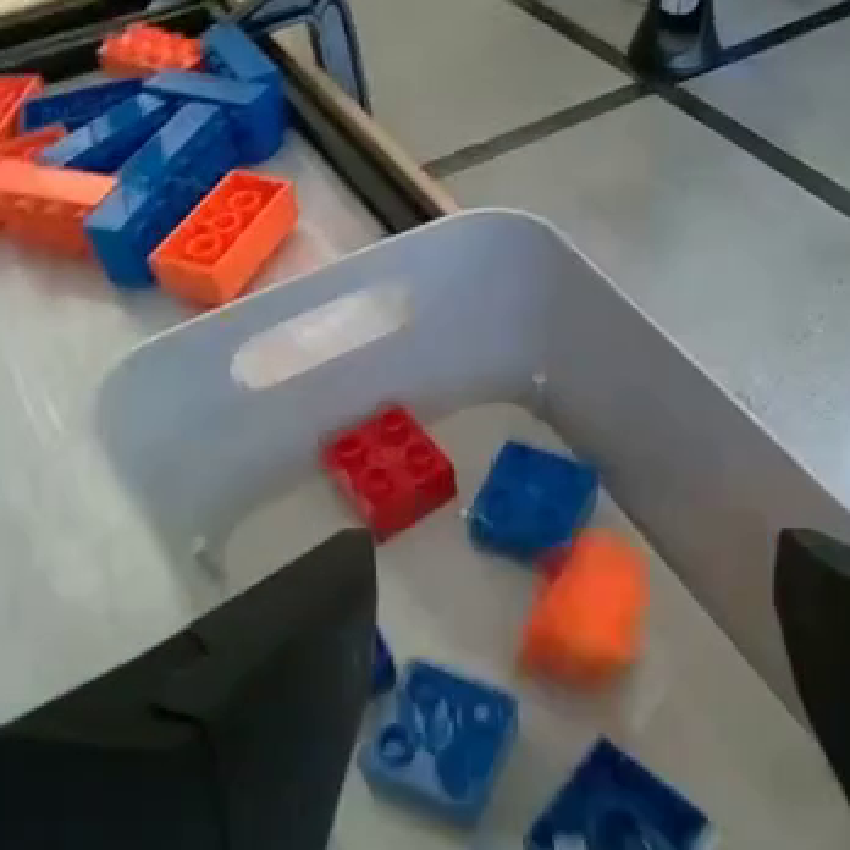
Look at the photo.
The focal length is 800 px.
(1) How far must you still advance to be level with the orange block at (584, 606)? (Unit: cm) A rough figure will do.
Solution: 8 cm
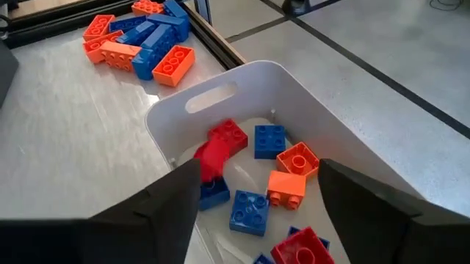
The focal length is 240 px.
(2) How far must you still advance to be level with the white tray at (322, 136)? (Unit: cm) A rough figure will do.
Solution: 10 cm
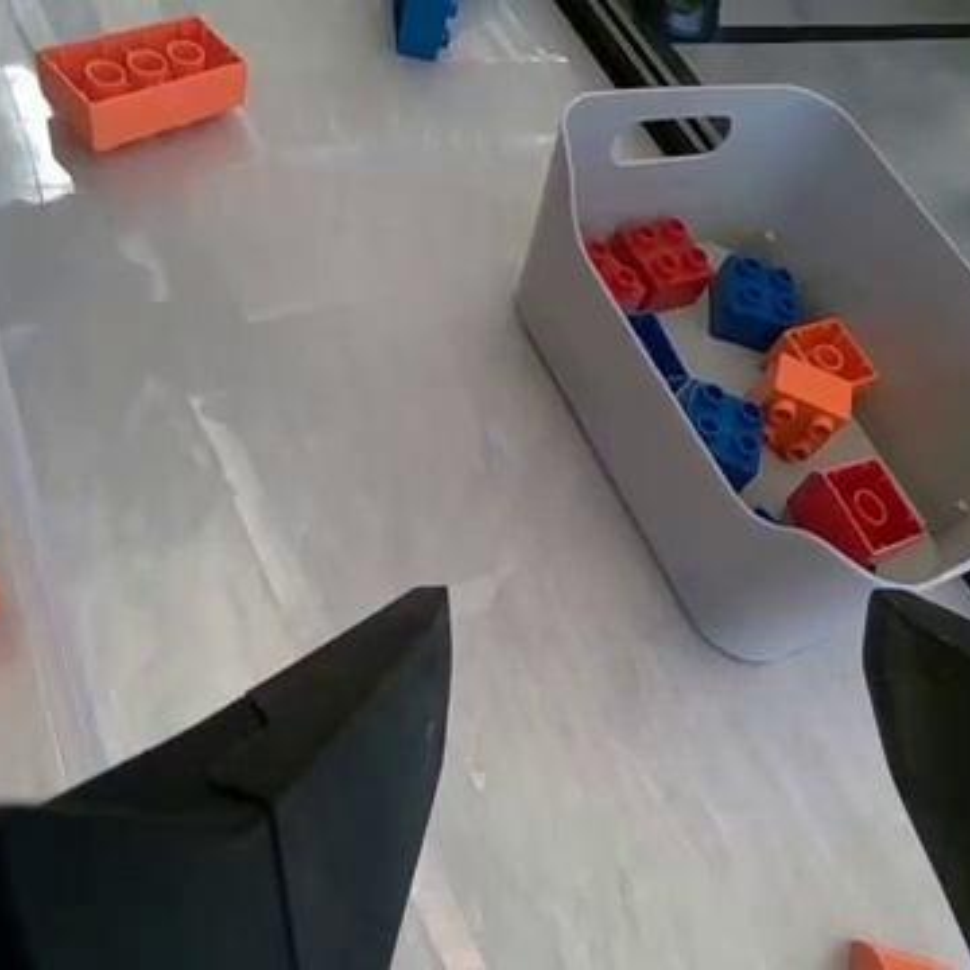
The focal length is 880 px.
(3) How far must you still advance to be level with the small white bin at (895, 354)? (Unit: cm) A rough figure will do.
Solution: 25 cm
